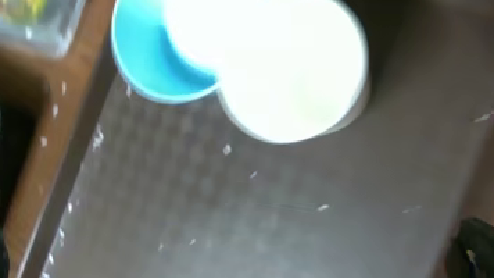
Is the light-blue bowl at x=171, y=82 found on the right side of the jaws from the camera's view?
Nope
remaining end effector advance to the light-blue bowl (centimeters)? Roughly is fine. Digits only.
23
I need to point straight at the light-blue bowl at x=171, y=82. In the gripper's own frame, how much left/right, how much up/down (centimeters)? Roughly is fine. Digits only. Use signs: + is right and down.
(-4, 6)
